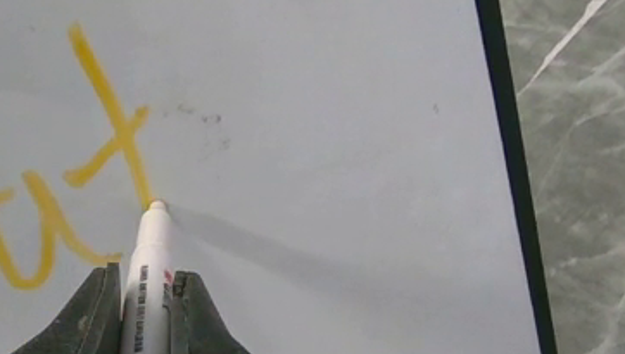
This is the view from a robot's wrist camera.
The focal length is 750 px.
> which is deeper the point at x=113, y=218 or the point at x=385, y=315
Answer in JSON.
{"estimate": "point at x=385, y=315"}
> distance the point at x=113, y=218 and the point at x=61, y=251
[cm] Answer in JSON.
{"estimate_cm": 1.7}
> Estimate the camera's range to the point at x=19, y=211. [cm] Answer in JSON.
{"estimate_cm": 17.7}
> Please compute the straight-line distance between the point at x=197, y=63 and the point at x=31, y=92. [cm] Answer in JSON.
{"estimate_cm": 3.9}
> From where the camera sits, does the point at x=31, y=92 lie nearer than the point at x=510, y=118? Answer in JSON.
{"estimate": true}
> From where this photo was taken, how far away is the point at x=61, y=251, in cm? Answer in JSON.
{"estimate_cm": 18.6}
